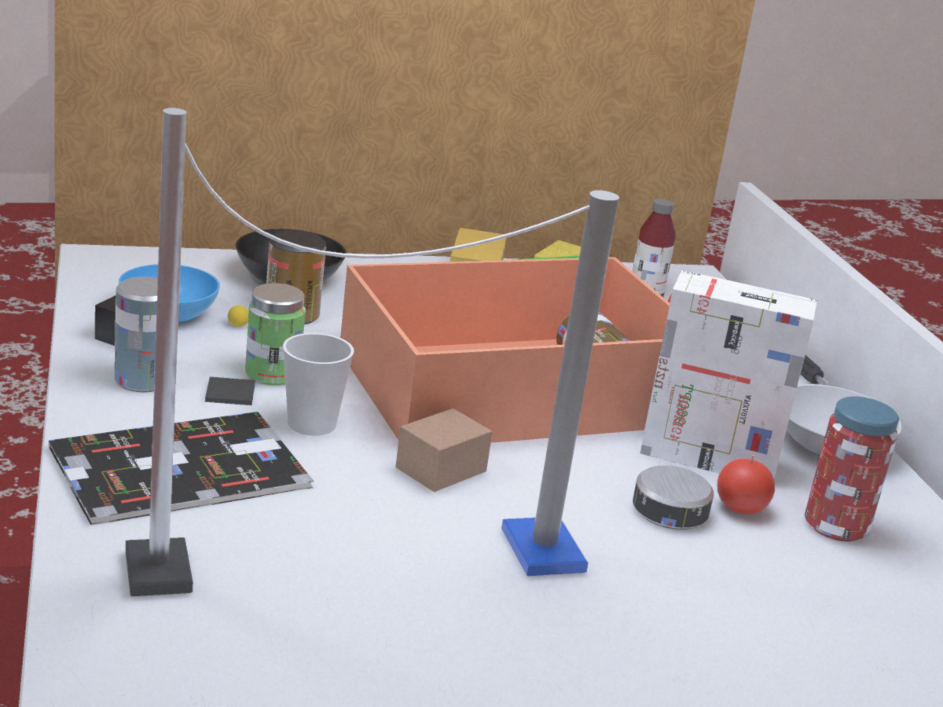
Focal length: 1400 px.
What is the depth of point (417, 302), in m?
1.804
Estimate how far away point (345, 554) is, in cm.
138.1
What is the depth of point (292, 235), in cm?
184.6
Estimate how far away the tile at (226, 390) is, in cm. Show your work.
Actual span ≈ 5.5 cm
Edge pixels: (206, 389), (253, 392)
Apparent span = √((253 − 206)² + (392 − 389)²) = 47 px
Depth = focal length × actual span / apparent span = 1400 × 5.5 / 47 = 163.8 cm
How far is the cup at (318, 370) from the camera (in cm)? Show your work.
Actual span ≈ 11.7 cm
Edge pixels: (318, 333), (318, 434)
Apparent span = 434 − 333 = 101 px
Depth = focal length × actual span / apparent span = 1400 × 11.7 / 101 = 162.2 cm
